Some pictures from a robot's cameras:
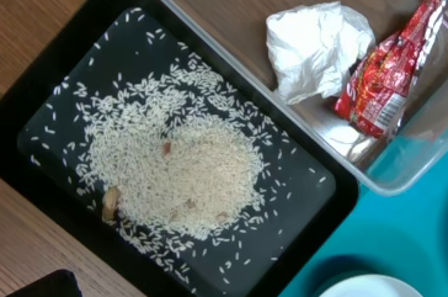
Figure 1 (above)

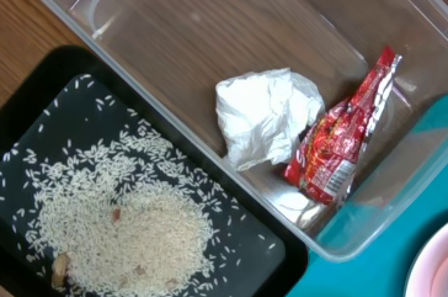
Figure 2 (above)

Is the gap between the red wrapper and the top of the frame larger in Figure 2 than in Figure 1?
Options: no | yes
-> yes
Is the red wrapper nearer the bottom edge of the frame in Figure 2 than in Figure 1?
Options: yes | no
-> yes
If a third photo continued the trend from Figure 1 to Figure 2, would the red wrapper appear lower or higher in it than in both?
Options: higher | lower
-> lower
